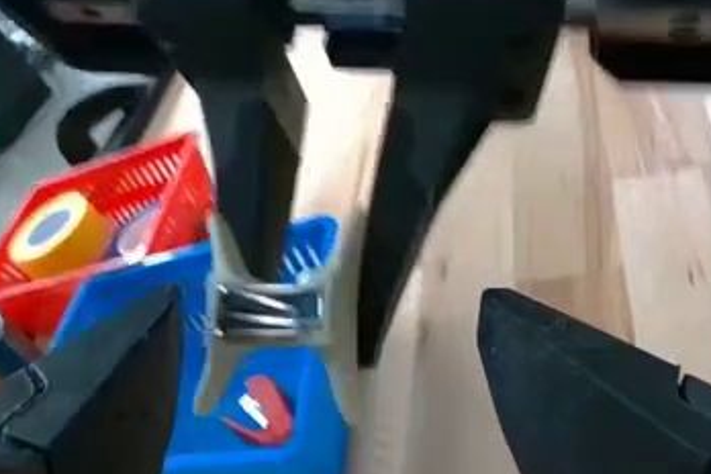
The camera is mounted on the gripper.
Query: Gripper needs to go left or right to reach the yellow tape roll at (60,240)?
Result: Left
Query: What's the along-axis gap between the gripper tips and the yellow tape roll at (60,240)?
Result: 293 mm
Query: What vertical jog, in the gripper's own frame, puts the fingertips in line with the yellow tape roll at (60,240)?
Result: 103 mm down
